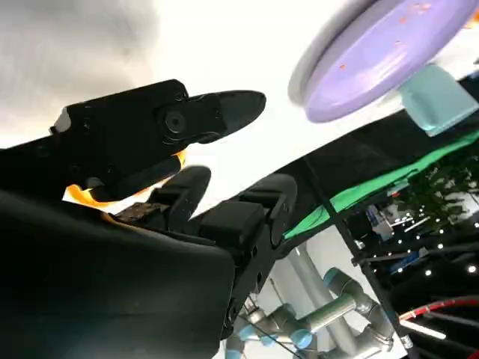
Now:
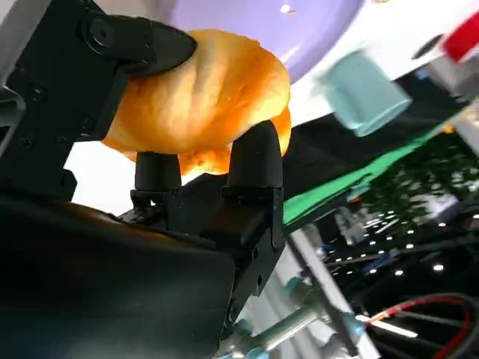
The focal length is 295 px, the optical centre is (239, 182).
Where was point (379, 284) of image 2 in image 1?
[406, 284]
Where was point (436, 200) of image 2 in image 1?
[473, 198]
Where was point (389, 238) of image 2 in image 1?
[418, 237]
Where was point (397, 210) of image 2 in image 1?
[429, 208]
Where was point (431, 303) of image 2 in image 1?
[462, 305]
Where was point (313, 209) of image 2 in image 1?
[356, 202]
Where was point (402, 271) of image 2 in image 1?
[431, 272]
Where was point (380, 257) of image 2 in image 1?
[409, 256]
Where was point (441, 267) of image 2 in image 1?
[474, 268]
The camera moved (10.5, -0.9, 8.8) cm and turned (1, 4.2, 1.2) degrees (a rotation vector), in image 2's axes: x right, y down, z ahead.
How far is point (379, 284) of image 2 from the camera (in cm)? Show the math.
Same point in image 1: (406, 284)
Lens distortion: small
Corrected for the turn = (406, 284) rotated by (-1, -4.2, -1.2) degrees = (381, 283)
Shift in x = 381 - 379 = 2 px, too small to triangulate
Estimated depth ≈ 481.9 cm
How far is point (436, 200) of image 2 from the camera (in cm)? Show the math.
Same point in image 1: (473, 198)
Lens distortion: small
Corrected for the turn = (473, 198) rotated by (-1, -4.2, -1.2) degrees = (440, 198)
Shift in x = 440 - 436 = 4 px, too small to triangulate
Estimated depth ≈ 385.6 cm
